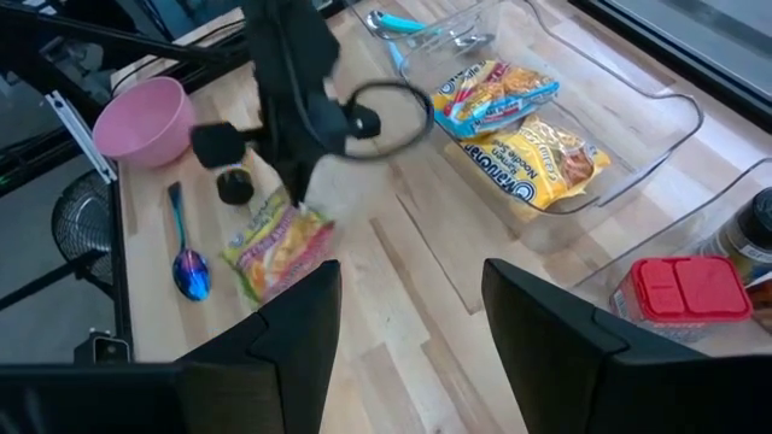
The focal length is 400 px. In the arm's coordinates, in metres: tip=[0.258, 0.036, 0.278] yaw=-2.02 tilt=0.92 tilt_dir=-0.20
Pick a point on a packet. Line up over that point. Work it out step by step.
Packet: at (280, 251)
Where the gripper would land: (495, 390)
Offset right in the image ≈ -0.208 m
Offset up in the image ≈ 0.141 m
Image right, in the arm's axes = (cos(yaw), sin(yaw)) = (cos(-2.02), sin(-2.02)) = (-0.434, -0.901)
Image up, in the arm's axes = (-sin(yaw), cos(yaw)) = (0.901, -0.434)
Move = offset right · image right + offset up · image up = -0.208 · (-0.434, -0.901) + 0.141 · (0.901, -0.434) = (0.217, 0.126) m
New position = tip + move = (0.258, 0.036) + (0.217, 0.126) = (0.475, 0.162) m
Length of the move = √(0.217² + 0.126²) = 0.251 m
Lined up to begin with (within 0.02 m)? 0.251 ≥ 0.02, so no
